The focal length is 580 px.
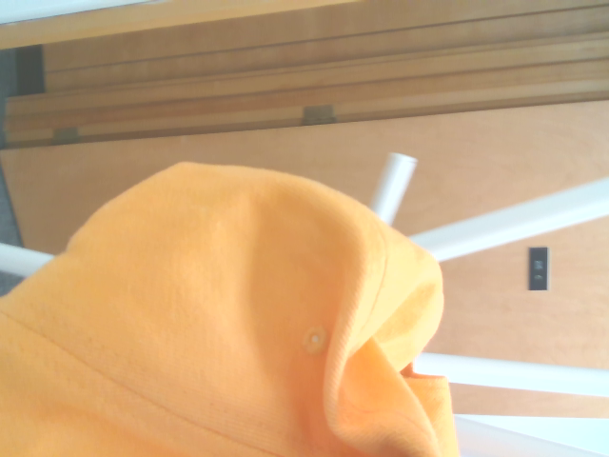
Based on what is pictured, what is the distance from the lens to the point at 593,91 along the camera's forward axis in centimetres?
139.9

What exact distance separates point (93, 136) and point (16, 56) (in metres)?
0.434

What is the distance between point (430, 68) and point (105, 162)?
1037mm

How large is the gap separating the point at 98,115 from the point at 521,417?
1.605 meters

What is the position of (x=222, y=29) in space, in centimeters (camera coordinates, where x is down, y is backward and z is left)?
(-57.8, -173.2, 25.1)

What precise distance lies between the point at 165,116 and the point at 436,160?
835 millimetres

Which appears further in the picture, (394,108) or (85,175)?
(85,175)

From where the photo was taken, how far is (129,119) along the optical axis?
1.824 metres

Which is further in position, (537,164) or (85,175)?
(85,175)

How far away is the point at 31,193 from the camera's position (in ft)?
6.392

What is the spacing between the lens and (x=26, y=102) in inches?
76.85

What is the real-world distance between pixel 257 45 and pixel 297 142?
32.2 cm

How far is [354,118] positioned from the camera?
1.587m

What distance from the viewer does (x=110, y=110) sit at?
6.044 feet

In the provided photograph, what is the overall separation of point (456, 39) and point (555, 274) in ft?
2.216

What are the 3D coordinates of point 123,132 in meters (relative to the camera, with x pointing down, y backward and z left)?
(-0.287, -1.831, 0.577)

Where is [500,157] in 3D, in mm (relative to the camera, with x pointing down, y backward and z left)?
(-168, -1469, -491)

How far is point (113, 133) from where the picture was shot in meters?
1.845

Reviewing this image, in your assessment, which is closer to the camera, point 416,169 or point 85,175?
point 416,169

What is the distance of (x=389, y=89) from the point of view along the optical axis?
1550mm

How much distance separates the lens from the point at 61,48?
193.4 cm
